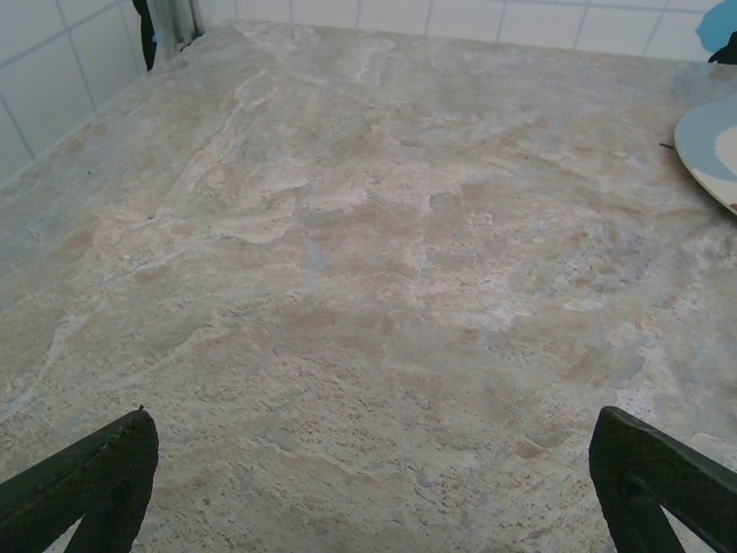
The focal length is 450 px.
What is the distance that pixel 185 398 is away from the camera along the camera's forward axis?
15.8 centimetres

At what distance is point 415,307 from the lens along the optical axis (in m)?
0.192

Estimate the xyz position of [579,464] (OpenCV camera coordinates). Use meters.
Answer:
(0.069, 0.061, 0.146)

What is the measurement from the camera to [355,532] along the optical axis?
129 mm

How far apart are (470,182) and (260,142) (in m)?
0.134

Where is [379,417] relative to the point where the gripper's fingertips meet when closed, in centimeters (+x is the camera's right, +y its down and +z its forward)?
(0.3, 1.5, 6.0)

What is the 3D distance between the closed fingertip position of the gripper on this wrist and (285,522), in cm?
5.8

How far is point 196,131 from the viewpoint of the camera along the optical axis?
294 millimetres

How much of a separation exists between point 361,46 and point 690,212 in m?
0.312

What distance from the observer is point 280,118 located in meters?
0.312

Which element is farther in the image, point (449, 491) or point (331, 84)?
point (331, 84)

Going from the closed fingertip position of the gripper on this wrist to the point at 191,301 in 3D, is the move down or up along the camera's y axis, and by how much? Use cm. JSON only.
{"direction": "up", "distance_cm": 2.3}

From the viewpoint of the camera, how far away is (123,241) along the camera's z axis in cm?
21.5

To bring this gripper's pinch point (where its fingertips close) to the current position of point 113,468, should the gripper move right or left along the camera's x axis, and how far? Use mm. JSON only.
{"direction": "left", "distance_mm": 47}

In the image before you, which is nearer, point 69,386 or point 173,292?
point 69,386

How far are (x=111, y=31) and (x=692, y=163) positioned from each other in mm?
465

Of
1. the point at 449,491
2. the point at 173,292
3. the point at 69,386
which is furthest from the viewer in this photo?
the point at 173,292

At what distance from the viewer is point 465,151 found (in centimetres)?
28.8

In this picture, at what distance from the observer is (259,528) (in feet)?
0.424

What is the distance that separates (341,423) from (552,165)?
0.705 ft

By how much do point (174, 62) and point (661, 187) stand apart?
37.9 centimetres

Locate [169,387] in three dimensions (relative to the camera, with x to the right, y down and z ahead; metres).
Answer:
(-0.070, 0.039, 0.160)

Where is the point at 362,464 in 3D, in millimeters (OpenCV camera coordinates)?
(-2, 59, 144)

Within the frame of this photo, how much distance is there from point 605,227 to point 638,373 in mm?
93

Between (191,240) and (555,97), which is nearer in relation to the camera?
(191,240)

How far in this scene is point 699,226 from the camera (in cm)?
24.1

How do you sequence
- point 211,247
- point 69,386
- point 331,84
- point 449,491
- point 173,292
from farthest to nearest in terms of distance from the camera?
point 331,84, point 211,247, point 173,292, point 69,386, point 449,491
